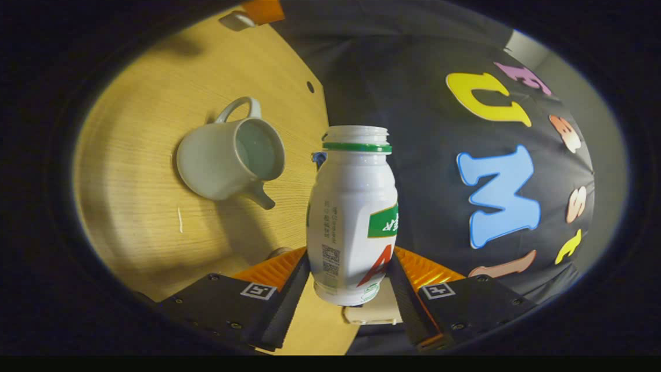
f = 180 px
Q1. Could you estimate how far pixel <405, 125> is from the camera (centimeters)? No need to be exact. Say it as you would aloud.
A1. Forty-four centimetres

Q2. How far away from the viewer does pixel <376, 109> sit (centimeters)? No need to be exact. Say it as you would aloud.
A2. Forty-seven centimetres

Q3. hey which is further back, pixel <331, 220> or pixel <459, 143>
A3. Pixel <459, 143>

